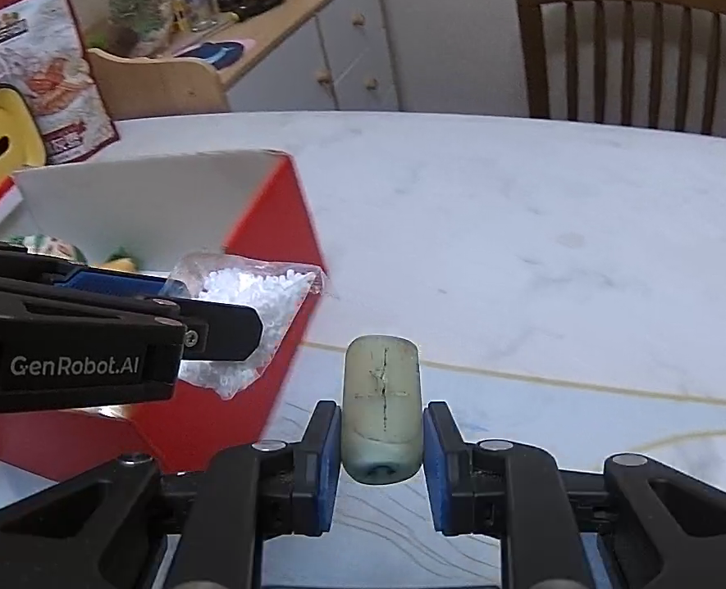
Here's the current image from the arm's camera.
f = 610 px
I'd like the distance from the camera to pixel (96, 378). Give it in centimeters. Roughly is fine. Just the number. 12
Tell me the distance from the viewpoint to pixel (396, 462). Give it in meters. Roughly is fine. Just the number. 0.13
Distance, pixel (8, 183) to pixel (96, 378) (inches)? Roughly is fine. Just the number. 17
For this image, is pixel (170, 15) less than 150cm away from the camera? Yes.
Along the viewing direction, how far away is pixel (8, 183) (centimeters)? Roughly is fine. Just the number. 46
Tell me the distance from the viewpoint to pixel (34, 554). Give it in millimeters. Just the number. 60
